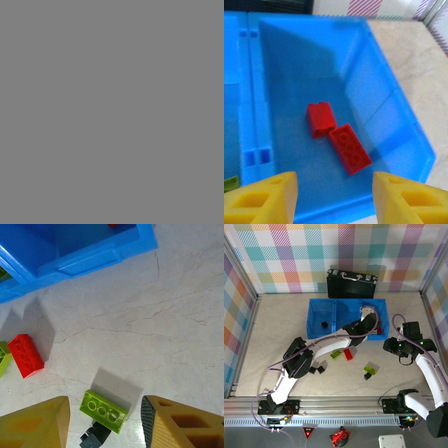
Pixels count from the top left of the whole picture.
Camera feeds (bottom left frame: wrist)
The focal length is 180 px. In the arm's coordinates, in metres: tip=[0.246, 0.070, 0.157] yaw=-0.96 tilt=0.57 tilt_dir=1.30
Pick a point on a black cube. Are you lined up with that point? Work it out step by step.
Black cube: at (95, 436)
Where the gripper would land: (150, 361)
Gap right in the image ≈ -0.063 m
Gap up in the image ≈ -0.097 m
Image right, in the arm's axes = (cos(yaw), sin(yaw)) = (cos(-0.96), sin(-0.96)) = (0.574, -0.819)
Image up, in the arm's axes = (-sin(yaw), cos(yaw)) = (0.819, 0.574)
Move = gap right * image right + gap up * image up = -0.063 * (0.574, -0.819) + (-0.097) * (0.819, 0.574) = (-0.116, -0.004) m
New position = tip + move = (0.246, 0.070) + (-0.116, -0.004) = (0.130, 0.066) m
Distance to move = sqrt((-0.116)^2 + (-0.004)^2) = 0.116 m
Lined up (within 0.02 m)? 0.116 >= 0.02, so no
